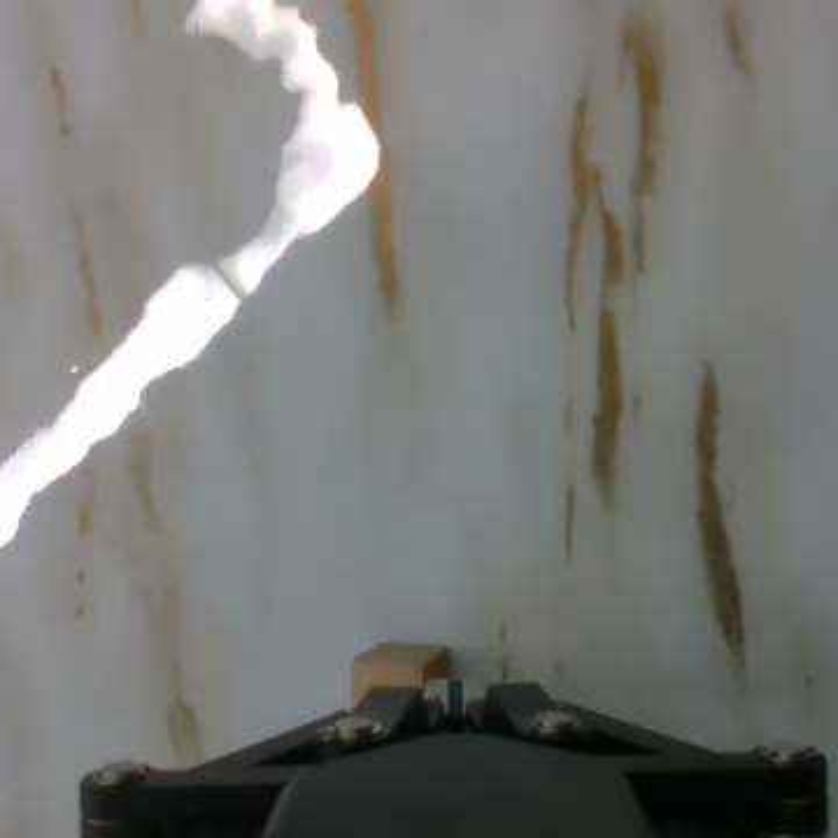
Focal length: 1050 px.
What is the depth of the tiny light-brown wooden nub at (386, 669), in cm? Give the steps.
True size ≈ 2.5 cm
Edge pixels: (353, 678), (448, 654)
Apparent size = √((448 - 353)² + (678 - 654)²) = 98 px
Depth = focal length × true size / apparent size = 1050 × 2.5 / 98 = 26.8 cm
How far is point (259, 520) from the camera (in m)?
0.293
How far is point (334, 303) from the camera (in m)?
0.286
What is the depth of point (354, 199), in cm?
28.4
